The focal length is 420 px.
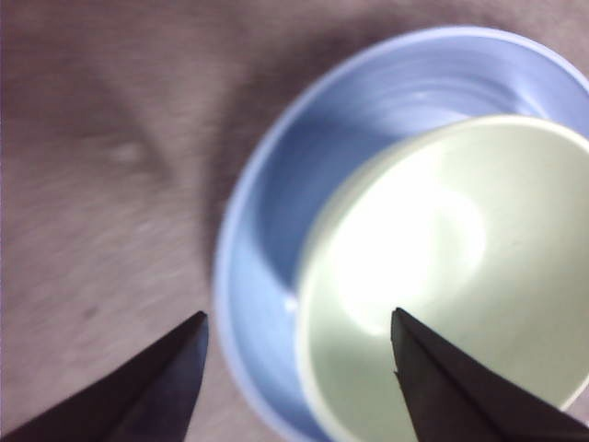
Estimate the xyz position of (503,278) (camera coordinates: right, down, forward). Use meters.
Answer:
(0.094, 0.026, 0.195)

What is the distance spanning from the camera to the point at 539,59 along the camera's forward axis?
16.9 centimetres

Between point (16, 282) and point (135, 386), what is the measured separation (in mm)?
117

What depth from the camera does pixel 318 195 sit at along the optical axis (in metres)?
0.181

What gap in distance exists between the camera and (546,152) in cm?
15.4

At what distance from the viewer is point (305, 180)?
17.6 centimetres

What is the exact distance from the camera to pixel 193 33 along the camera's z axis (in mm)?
157

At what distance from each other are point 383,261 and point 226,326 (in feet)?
0.253

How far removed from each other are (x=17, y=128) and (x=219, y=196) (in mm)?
76

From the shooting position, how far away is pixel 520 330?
0.186m

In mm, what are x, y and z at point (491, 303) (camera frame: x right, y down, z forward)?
(89, 38, 196)

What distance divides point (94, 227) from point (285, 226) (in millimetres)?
77

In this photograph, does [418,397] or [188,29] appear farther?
[188,29]

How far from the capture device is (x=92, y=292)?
0.574 ft

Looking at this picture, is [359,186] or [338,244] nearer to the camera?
[359,186]

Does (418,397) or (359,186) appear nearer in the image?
(418,397)

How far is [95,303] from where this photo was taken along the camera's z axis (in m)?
0.177

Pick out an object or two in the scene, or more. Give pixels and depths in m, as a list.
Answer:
- bowl [451, 277]: 0.209 m
- plate [277, 230]: 0.177 m
